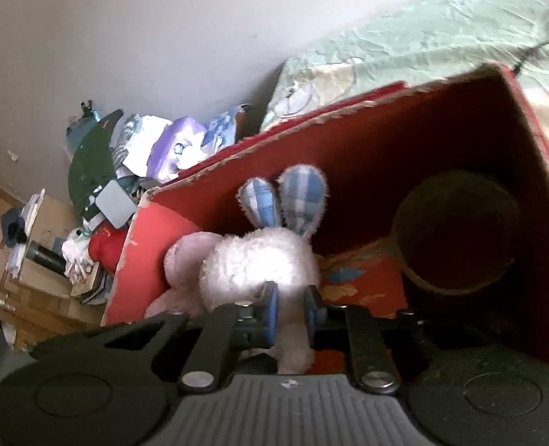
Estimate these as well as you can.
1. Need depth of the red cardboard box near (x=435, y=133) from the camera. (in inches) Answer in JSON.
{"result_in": 5.8}
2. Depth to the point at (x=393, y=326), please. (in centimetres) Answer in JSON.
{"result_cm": 7.9}
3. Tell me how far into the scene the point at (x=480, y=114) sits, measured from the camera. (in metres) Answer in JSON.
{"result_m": 0.124}
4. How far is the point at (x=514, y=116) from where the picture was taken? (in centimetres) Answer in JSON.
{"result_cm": 9.6}
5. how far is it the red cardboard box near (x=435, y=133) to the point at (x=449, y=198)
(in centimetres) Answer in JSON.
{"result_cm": 5.0}
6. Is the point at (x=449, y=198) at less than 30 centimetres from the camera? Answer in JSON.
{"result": true}
